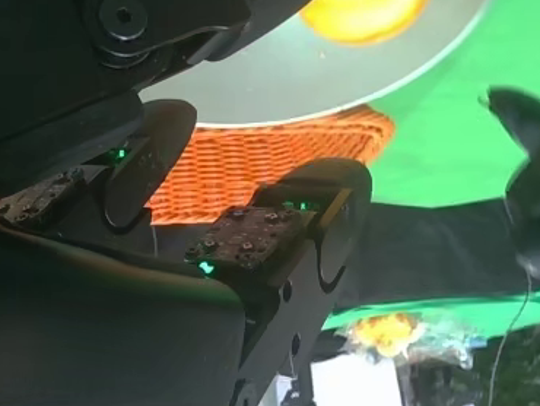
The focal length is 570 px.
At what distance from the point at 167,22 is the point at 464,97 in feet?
1.606

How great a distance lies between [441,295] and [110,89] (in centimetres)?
102.7

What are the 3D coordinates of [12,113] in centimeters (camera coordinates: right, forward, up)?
(-3.3, 7.0, 1.1)

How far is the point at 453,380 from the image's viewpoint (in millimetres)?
1236

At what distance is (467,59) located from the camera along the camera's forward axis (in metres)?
0.469

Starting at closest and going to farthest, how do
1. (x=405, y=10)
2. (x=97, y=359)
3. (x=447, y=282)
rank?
1. (x=97, y=359)
2. (x=405, y=10)
3. (x=447, y=282)

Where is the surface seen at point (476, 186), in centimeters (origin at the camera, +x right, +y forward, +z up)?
(26.4, 73.5, 2.2)

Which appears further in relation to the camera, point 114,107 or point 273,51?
point 273,51

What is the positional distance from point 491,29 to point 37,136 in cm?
43.3

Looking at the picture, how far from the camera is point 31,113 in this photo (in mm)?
71

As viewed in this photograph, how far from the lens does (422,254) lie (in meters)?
1.049

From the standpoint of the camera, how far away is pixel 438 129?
1.905ft

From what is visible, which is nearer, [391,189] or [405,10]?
[405,10]

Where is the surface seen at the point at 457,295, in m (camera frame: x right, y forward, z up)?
(0.335, 1.040, -0.165)

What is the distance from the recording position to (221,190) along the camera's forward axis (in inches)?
20.10

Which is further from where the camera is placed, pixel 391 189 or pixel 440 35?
pixel 391 189

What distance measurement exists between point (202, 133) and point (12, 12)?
437 millimetres

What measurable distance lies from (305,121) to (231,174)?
0.570 ft

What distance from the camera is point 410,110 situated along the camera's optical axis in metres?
0.538

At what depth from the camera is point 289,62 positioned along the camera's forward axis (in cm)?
34.2

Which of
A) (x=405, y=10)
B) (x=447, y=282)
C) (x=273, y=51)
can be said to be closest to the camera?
(x=405, y=10)

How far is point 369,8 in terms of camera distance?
0.205 m

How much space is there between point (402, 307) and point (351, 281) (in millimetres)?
113
